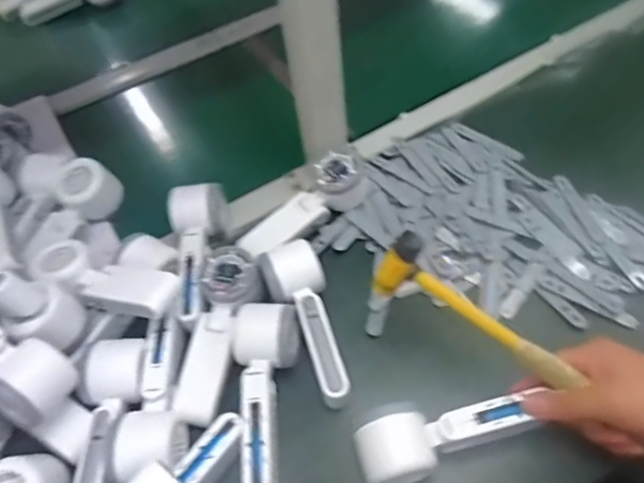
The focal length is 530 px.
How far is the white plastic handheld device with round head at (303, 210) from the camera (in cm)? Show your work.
Endpoints: (253, 256), (355, 157)
Actual span ~ 15.6 cm
Span in the image = sqrt((355 - 253)**2 + (256 - 157)**2) = 142 px
Depth = focal length * actual span / span in the image = 530 * 15.6 / 142 = 58.2 cm
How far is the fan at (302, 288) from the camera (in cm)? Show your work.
Endpoints: (279, 245), (343, 406)
Actual span ~ 16.5 cm
Span in the image = sqrt((343 - 279)**2 + (406 - 245)**2) = 173 px
Depth = focal length * actual span / span in the image = 530 * 16.5 / 173 = 50.5 cm
